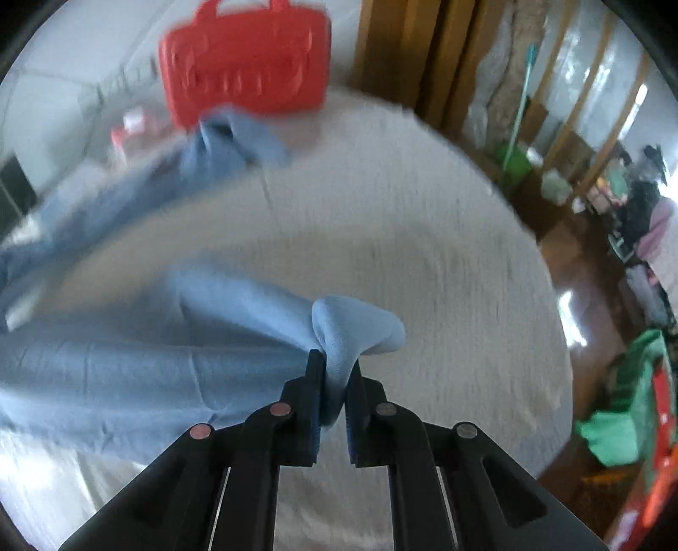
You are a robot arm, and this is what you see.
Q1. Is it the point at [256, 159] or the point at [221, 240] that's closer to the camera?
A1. The point at [221, 240]

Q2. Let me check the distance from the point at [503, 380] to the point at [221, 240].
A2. 34.8 centimetres

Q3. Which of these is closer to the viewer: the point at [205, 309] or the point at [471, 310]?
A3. The point at [205, 309]

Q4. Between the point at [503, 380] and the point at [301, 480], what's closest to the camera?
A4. The point at [301, 480]

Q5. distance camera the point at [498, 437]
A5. 19.3 centimetres

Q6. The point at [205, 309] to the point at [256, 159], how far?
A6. 25.6 centimetres

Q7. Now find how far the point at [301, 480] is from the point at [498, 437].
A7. 19.3 centimetres

